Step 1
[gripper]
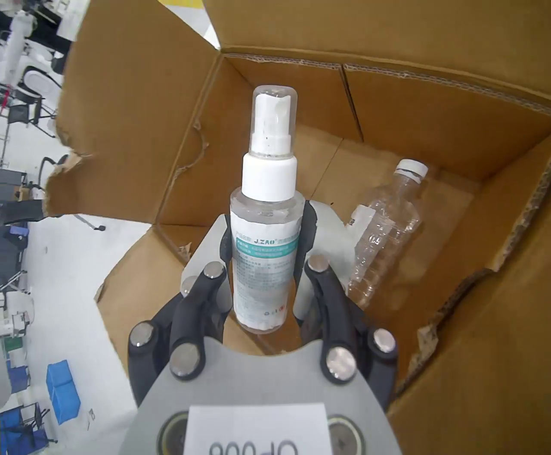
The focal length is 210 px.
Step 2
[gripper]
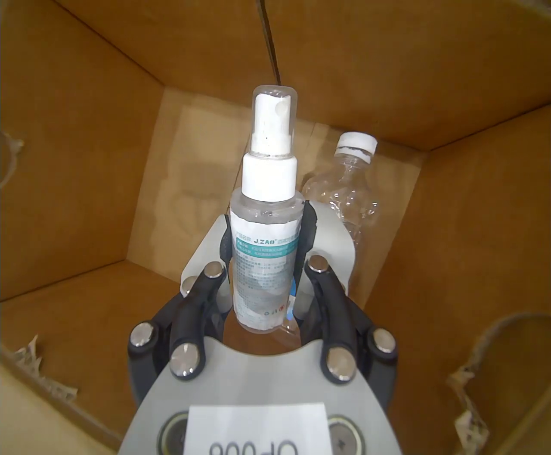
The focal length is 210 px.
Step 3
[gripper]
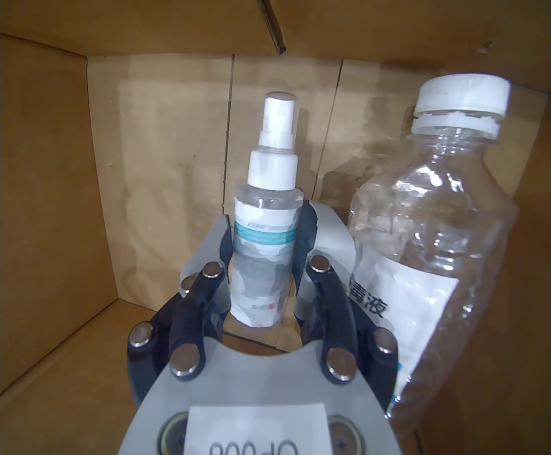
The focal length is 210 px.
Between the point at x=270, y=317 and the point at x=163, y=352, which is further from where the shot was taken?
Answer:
point at x=270, y=317
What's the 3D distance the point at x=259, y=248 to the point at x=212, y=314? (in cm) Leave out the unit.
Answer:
3.8
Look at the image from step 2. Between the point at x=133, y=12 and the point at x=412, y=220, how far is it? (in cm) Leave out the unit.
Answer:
25.2
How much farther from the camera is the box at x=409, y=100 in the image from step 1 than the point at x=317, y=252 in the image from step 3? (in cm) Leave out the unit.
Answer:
5.6
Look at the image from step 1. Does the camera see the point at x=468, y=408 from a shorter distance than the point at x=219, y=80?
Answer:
Yep.
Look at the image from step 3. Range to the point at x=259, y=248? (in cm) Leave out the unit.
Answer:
10.4
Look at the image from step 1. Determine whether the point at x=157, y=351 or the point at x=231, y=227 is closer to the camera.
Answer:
point at x=157, y=351
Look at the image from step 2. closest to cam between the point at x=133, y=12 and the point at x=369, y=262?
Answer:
point at x=133, y=12
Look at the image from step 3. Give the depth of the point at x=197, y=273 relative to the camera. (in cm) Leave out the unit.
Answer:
8.9
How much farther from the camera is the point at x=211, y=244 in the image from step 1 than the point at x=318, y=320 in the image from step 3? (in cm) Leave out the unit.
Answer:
3.0
